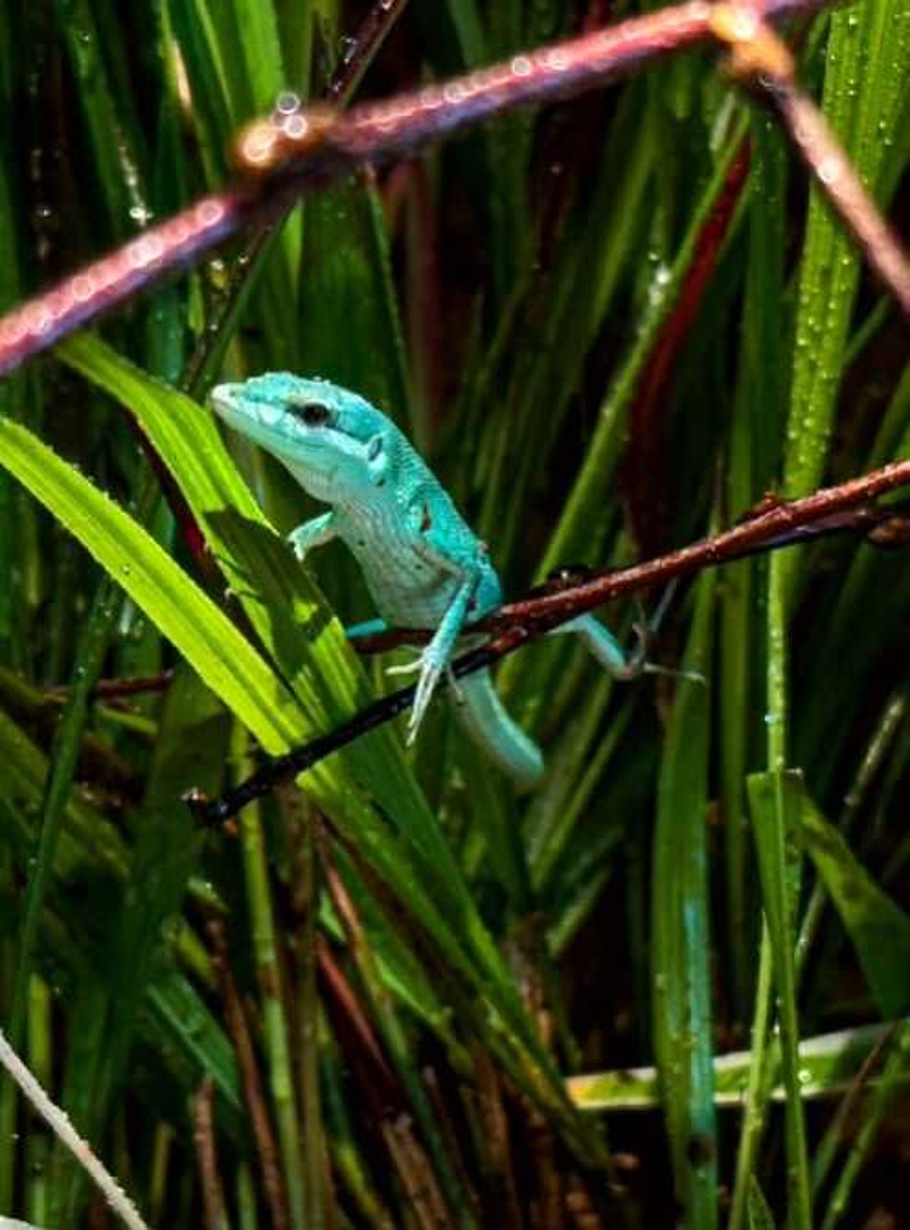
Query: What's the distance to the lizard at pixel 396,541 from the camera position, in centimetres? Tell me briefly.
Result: Relative to the camera, the lizard at pixel 396,541 sits at a depth of 26.2cm.
